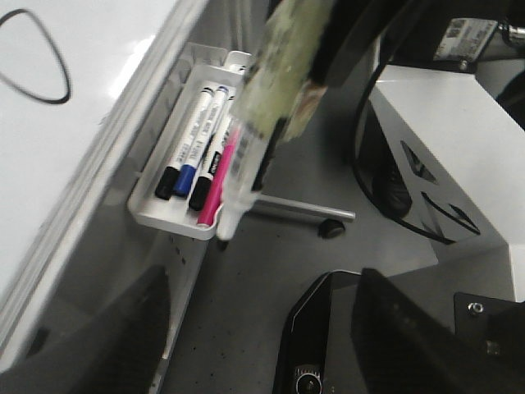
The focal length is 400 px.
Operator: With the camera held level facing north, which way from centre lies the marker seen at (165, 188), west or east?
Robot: West
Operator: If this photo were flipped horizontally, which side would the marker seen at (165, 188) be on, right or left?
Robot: Right
